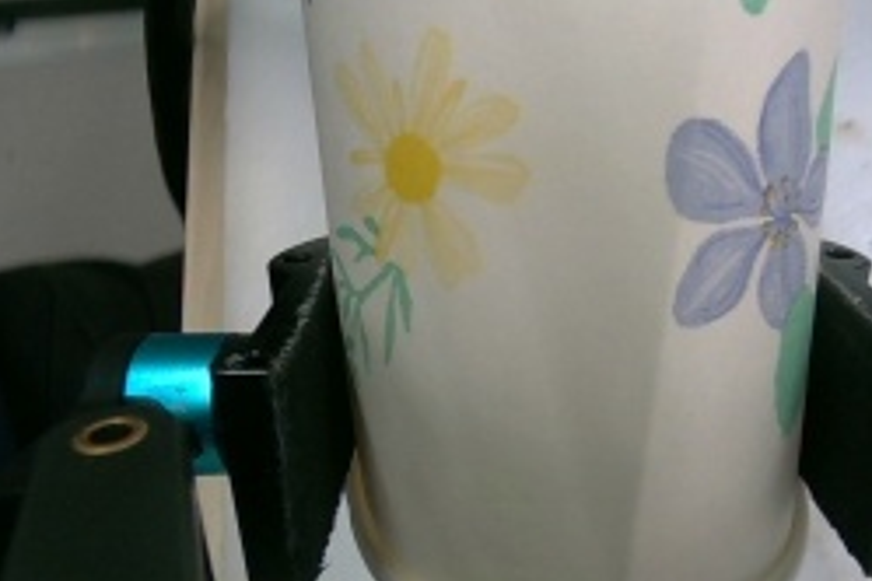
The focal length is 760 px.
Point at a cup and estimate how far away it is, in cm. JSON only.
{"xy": [572, 264], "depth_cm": 7.3}
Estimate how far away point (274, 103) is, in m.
0.273
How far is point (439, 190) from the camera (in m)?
0.074
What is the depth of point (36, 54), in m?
1.382
